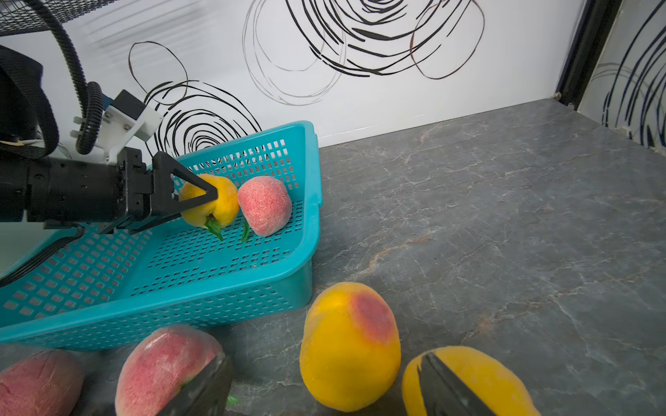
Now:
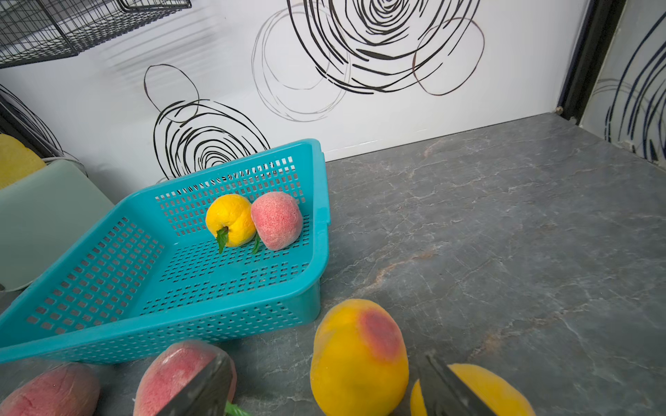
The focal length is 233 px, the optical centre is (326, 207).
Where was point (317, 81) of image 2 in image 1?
[312, 62]
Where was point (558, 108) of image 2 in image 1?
[556, 94]
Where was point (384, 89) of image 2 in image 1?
[380, 72]
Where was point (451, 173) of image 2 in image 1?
[447, 158]
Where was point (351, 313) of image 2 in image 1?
[342, 295]
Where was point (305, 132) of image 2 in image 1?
[298, 116]
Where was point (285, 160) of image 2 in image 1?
[277, 143]
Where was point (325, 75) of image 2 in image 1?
[319, 56]
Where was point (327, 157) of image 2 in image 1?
[321, 143]
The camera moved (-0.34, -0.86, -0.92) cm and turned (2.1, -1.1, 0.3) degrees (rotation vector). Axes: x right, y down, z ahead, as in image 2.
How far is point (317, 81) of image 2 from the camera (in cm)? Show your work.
In image 1: (312, 62)
Lens distortion: small, but non-square pixels can throw off triangulation
Depth ≈ 47.9 cm
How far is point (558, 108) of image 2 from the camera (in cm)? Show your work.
In image 1: (556, 94)
Lens distortion: small, but non-square pixels can throw off triangulation
Depth ≈ 44.5 cm
